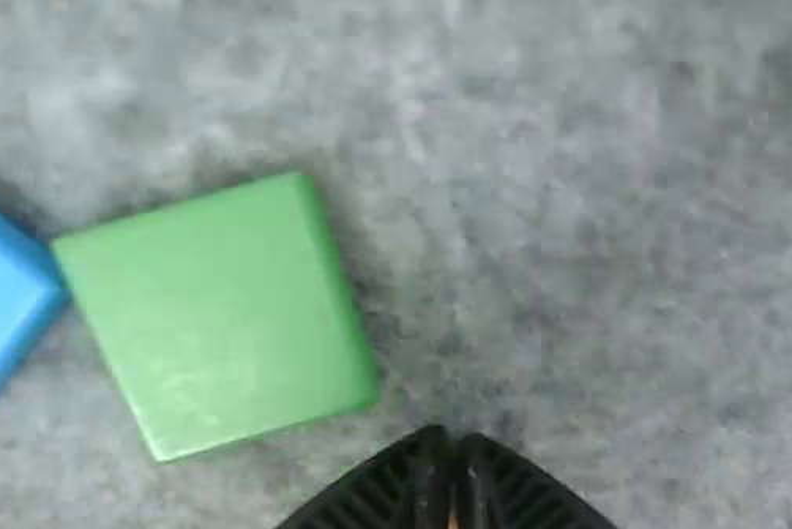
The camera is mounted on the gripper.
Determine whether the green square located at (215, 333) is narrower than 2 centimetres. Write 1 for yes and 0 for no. 0
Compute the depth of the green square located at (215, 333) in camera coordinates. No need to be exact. Around 0.11 metres.
